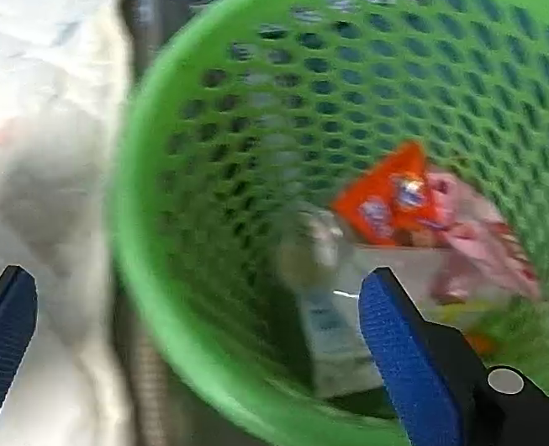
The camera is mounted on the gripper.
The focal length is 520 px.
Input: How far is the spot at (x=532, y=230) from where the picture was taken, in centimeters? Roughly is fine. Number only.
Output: 34
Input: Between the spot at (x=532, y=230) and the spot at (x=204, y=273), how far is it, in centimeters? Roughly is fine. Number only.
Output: 24
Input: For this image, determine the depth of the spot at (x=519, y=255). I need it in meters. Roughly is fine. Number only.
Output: 0.32
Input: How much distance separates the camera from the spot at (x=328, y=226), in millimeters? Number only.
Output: 340
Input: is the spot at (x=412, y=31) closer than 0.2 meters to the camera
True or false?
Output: false
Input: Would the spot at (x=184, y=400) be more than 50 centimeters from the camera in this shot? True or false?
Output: false
